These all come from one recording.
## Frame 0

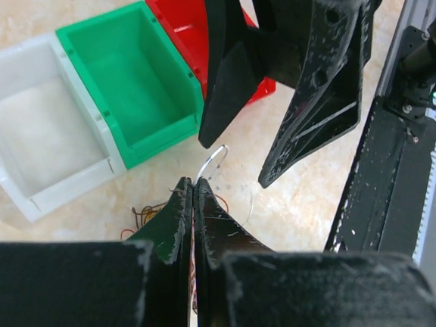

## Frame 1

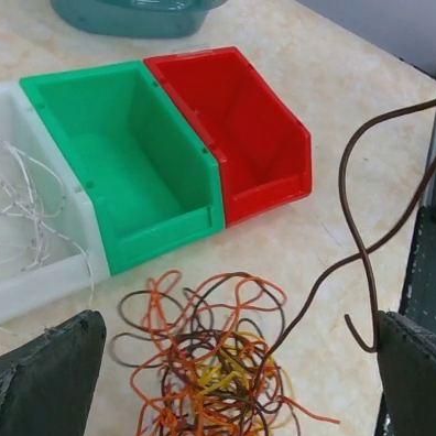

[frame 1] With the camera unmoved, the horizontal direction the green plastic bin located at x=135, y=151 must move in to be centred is right.
